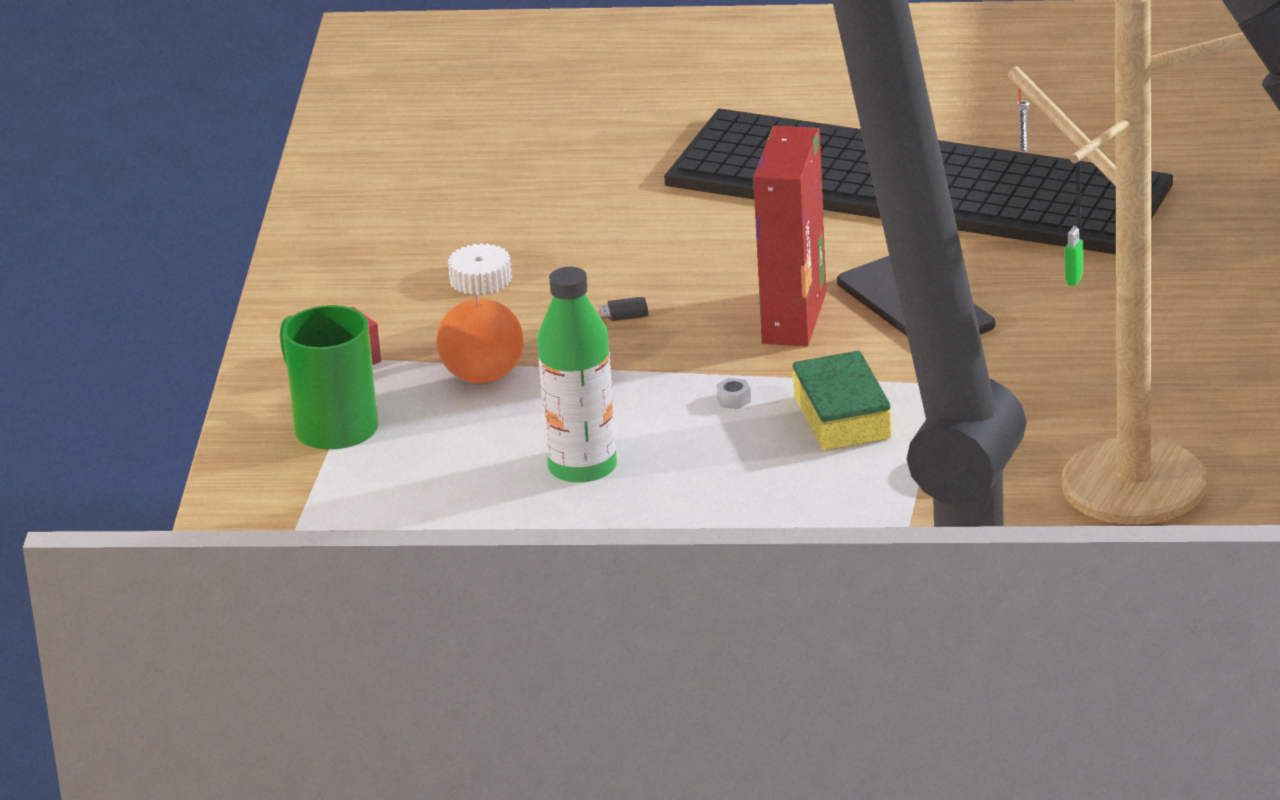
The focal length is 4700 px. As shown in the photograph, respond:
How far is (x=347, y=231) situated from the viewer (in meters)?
4.179

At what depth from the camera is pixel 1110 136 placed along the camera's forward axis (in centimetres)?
352.3

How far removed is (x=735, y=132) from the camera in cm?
425.8

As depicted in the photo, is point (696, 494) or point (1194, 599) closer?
point (1194, 599)

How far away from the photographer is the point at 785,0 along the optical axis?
6.104 m

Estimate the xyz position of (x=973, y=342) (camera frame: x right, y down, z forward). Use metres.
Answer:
(0.248, -0.043, 3.498)

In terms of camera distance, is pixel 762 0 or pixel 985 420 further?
pixel 762 0

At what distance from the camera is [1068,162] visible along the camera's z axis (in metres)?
4.174

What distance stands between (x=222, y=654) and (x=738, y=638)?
0.369m

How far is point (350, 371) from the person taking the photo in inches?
151.11

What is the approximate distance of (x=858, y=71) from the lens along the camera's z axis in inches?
133.48

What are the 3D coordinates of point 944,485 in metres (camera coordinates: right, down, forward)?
(0.229, 0.064, 3.536)

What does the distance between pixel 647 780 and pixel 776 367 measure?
0.656m

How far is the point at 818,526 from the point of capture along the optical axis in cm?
373.2

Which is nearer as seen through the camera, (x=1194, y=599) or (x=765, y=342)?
(x=1194, y=599)

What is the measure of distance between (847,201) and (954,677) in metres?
0.925

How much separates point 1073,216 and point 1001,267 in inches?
3.45
